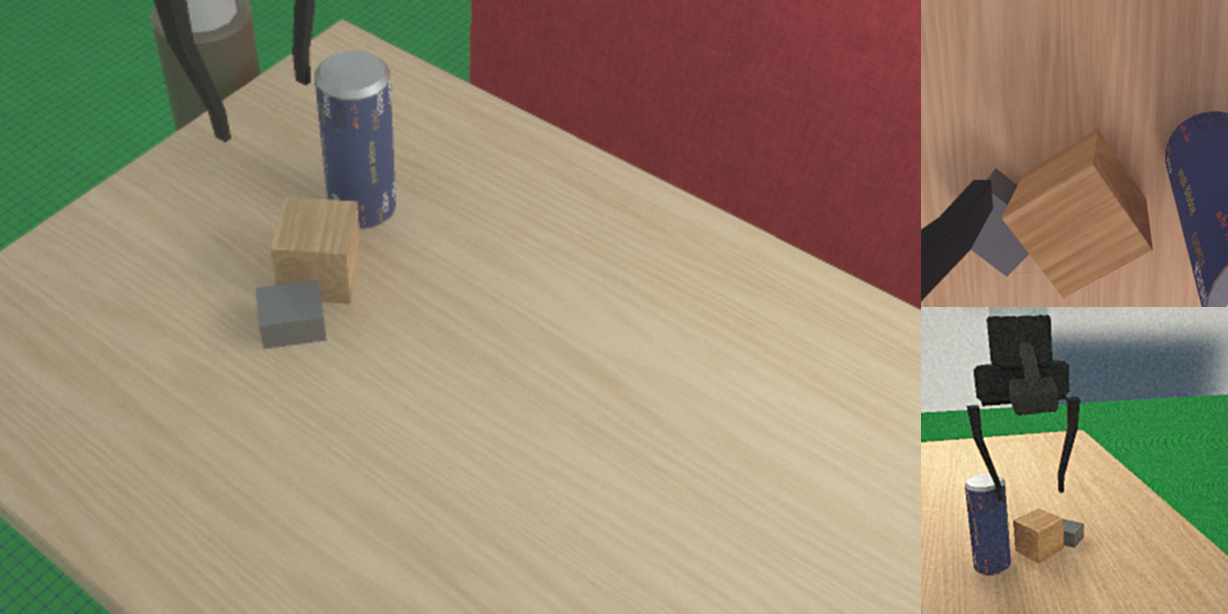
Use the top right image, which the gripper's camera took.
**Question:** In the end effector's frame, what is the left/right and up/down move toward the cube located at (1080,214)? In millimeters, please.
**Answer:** Left 14 mm and down 42 mm.

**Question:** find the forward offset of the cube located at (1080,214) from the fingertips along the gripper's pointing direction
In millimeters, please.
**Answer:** 67 mm.

